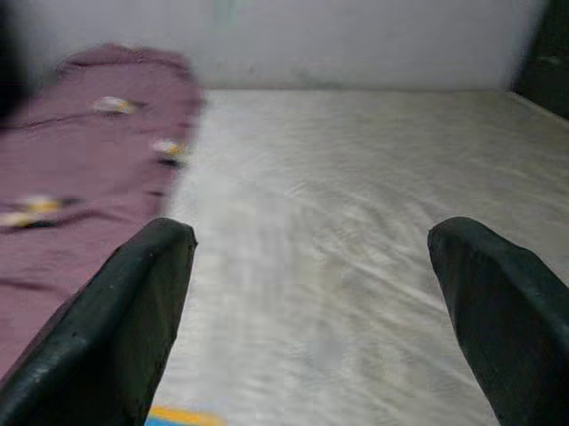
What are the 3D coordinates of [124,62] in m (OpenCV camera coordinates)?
(-0.522, -0.484, 1.187)

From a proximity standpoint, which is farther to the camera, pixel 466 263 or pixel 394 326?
pixel 394 326

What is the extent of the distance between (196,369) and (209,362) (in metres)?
0.019

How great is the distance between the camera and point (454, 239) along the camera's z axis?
91 millimetres

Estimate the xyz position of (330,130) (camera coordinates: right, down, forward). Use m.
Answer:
(0.136, -0.233, 1.070)

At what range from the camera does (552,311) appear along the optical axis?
0.062 meters

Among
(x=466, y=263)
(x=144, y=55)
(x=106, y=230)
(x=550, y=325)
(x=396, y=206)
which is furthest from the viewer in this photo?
(x=144, y=55)

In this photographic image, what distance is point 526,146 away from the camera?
103.9cm

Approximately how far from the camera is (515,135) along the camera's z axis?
3.604 ft

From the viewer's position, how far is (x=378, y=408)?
1.441 feet

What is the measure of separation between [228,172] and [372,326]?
0.496m

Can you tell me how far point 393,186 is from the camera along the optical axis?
0.838m

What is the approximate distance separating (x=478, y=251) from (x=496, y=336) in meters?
0.018

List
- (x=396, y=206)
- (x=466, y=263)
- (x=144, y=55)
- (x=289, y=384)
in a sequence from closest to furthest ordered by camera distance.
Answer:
(x=466, y=263) < (x=289, y=384) < (x=396, y=206) < (x=144, y=55)

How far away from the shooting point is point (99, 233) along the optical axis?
0.631 m

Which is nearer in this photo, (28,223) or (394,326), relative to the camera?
(394,326)

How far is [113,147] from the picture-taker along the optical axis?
87.2 cm

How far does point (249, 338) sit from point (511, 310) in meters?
0.482

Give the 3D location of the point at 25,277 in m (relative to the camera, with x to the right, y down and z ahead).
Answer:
(-0.391, 0.102, 0.549)

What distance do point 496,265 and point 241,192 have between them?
2.432ft

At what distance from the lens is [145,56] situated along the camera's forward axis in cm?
121.0

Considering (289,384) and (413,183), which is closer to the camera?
(289,384)

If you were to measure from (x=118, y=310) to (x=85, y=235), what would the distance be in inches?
25.57
